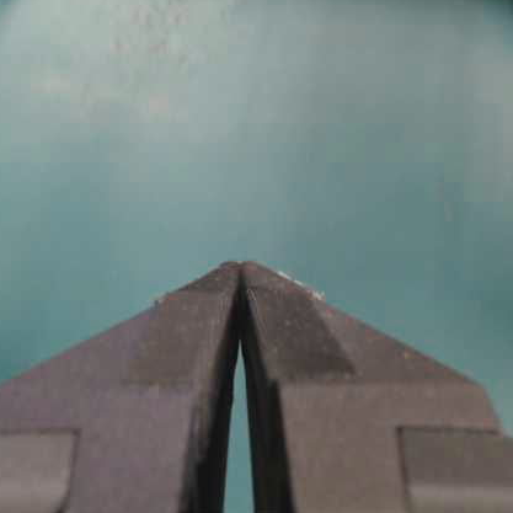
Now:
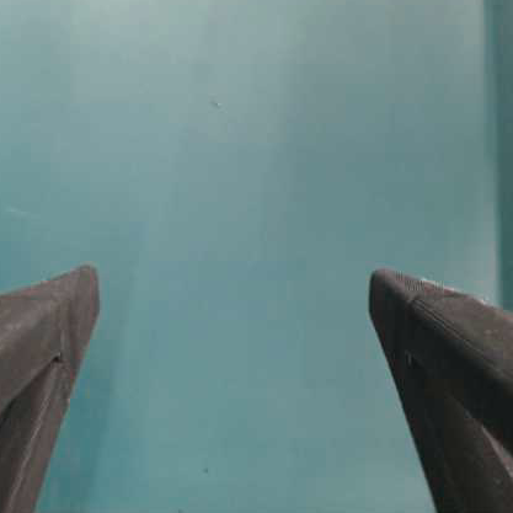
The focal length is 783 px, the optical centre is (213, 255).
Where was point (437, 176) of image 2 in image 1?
[494, 368]
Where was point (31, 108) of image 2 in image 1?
[67, 283]
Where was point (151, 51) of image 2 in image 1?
[194, 225]
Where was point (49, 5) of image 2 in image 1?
[91, 175]
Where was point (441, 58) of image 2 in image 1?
[494, 240]
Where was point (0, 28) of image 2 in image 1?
[39, 198]
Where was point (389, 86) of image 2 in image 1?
[441, 269]
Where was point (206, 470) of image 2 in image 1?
out of view
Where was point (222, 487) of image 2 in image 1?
out of view
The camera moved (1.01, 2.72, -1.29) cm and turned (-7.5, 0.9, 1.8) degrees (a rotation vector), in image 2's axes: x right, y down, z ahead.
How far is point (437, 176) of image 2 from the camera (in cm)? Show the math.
Same point in image 1: (494, 368)
Lens distortion: small
With the camera's turn undone = (494, 368) rotated by (7.5, -0.9, -1.8) degrees = (479, 256)
Parallax in y = 256 − 176 = 80 px
Pixels from centre = 256 − 255 = 1 px
Depth = (focal length × move down − pixels from centre × move ahead) / parallax = (783 × 2.72 − 1 × (-1.29)) / 80 = (2129.76 − (-1.29)) / 80 = 2131.05 / 80 = 26.6 cm
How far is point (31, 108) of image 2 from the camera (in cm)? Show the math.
Same point in image 1: (67, 283)
Lens distortion: small
With the camera's turn undone = (67, 283) rotated by (7.5, -0.9, -1.8) degrees = (53, 185)
Parallax in y = 185 − 108 = 77 px
Pixels from centre = 185 − 255 = -70 px
Depth = (focal length × move down − pixels from centre × move ahead) / parallax = (783 × 2.72 − (-70) × (-1.29)) / 77 = (2129.76 − 90.3) / 77 = 2039.46 / 77 = 26.5 cm
